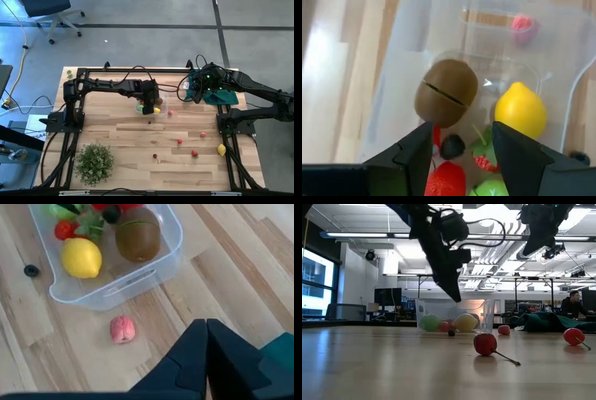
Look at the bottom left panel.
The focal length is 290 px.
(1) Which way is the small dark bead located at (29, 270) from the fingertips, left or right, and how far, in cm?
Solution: Close to 20.3 cm left.
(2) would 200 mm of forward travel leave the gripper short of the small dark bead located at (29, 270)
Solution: Yes.
